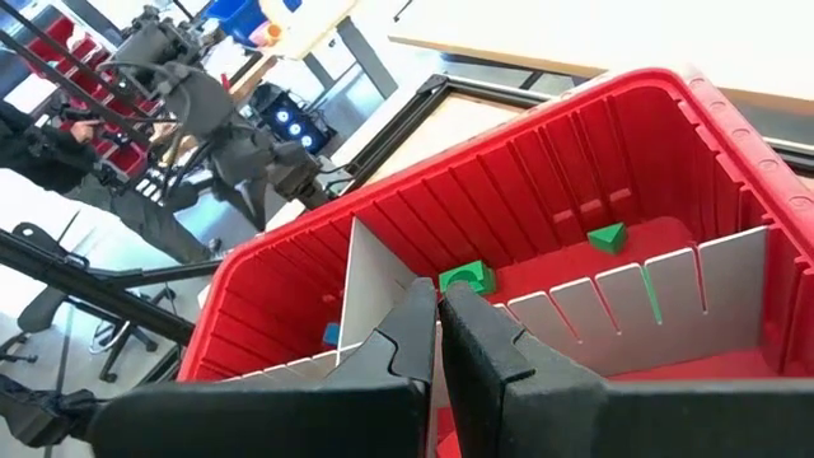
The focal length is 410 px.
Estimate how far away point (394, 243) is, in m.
0.442
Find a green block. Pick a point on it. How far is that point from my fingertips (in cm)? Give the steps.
Where the fingertips would meet: pixel (443, 296), depth ≈ 10.9 cm
Green block: pixel (608, 237), depth ≈ 39.4 cm
Ahead = object depth - fingertip depth = 39.4 - 10.9 = 28.5 cm
Right of the fingertips ≈ 18.6 cm
Down from the fingertips ≈ -0.8 cm
Distance = sqrt(ahead^2 + right^2 + down^2) = sqrt(28.5^2 + 18.6^2 + (-0.8)^2) = 34.0 cm
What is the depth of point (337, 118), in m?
3.107
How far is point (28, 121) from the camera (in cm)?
191.8
